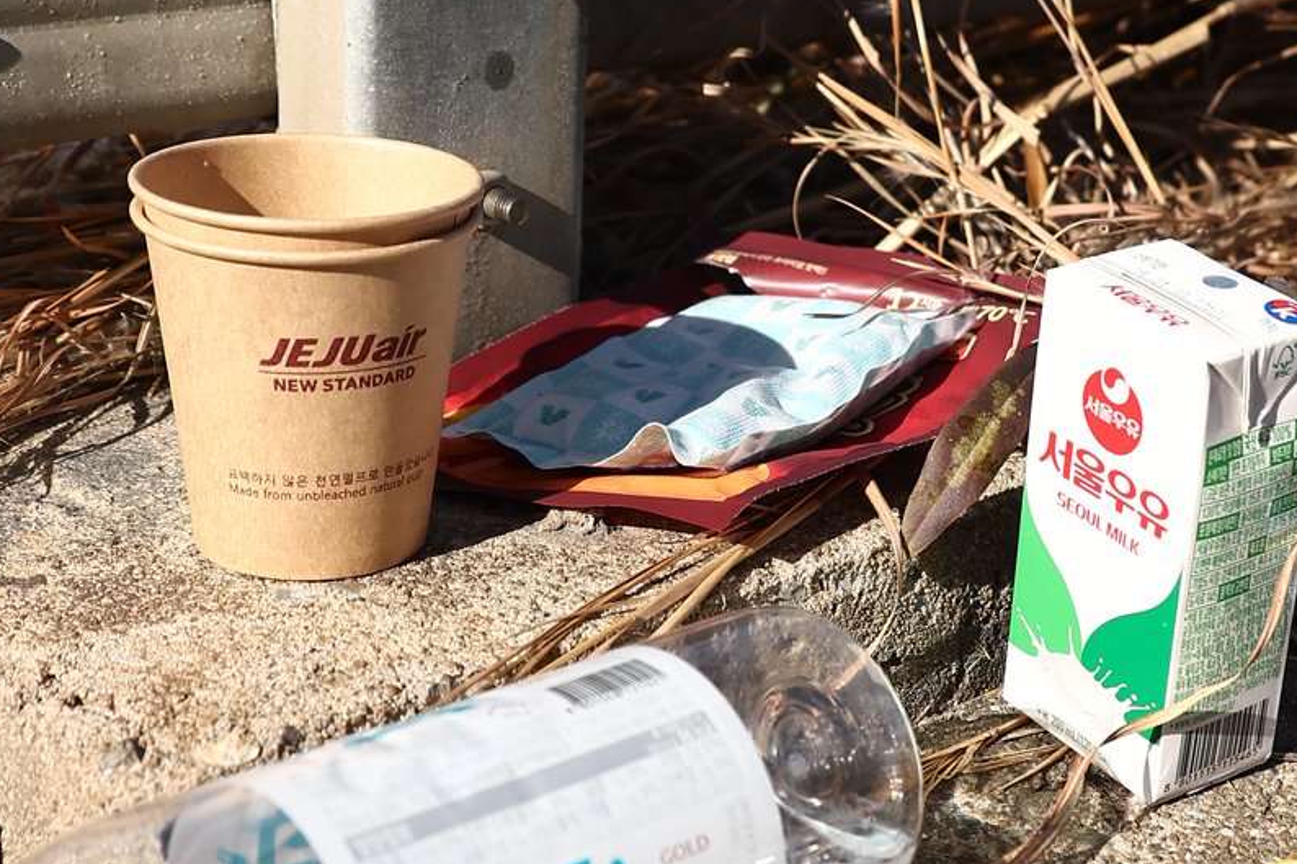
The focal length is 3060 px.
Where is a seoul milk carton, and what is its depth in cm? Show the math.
Pixel: (1163, 512)
Endpoints: (1141, 791), (1186, 247)
Apparent size = √((1186 - 1141)² + (791 - 247)²) = 546 px
True size ≈ 11.0 cm
Depth = focal length × true size / apparent size = 3060 × 11.0 / 546 = 61.6 cm
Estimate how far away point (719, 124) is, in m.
0.80
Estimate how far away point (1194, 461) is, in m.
0.59
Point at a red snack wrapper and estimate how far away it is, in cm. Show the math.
Pixel: (784, 467)
Endpoints: (438, 459), (1034, 312)
Apparent size = √((1034 - 438)² + (459 - 312)²) = 614 px
True size ≈ 13.5 cm
Depth = focal length × true size / apparent size = 3060 × 13.5 / 614 = 67.3 cm
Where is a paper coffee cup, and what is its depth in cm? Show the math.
Pixel: (309, 345)
Endpoints: (309, 142), (309, 574)
Apparent size = 574 - 142 = 432 px
True size ≈ 8.3 cm
Depth = focal length × true size / apparent size = 3060 × 8.3 / 432 = 58.8 cm
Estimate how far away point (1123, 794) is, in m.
0.64
